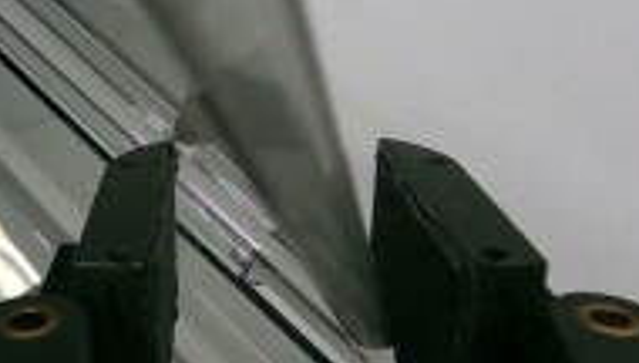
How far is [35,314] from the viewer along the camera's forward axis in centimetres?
6.5

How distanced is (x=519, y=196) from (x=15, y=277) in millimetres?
133

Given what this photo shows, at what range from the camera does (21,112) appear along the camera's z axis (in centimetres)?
19.6

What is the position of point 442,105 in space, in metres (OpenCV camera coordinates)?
(0.035, -0.023, 0.224)

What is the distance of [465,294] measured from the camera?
7.5cm

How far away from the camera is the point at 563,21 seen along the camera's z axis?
0.257 metres

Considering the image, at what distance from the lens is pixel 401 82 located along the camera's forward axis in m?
0.227

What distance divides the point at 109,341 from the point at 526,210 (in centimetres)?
15.3

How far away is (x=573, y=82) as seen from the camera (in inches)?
9.42

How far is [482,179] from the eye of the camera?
8.17 inches

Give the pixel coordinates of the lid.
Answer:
(243, 68)

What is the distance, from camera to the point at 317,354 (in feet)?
0.395

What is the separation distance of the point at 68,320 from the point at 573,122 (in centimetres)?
19.2

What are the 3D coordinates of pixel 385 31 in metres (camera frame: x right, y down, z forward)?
(0.020, -0.049, 0.241)
